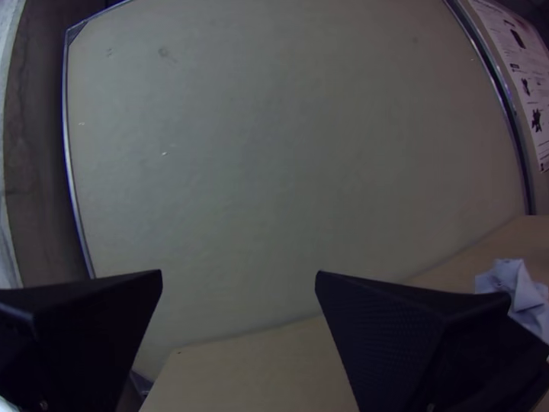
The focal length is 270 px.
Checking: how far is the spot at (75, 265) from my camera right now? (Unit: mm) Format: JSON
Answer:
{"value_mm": 508}
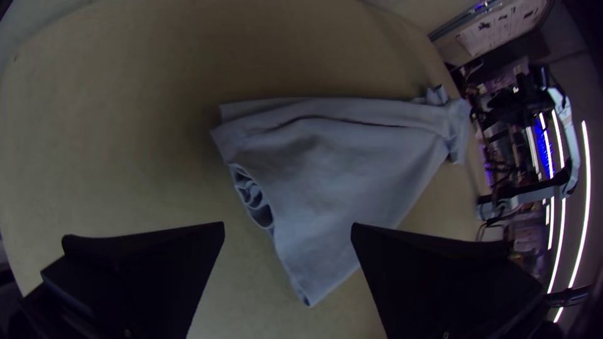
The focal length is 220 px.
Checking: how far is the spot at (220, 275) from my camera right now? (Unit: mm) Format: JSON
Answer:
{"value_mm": 166}
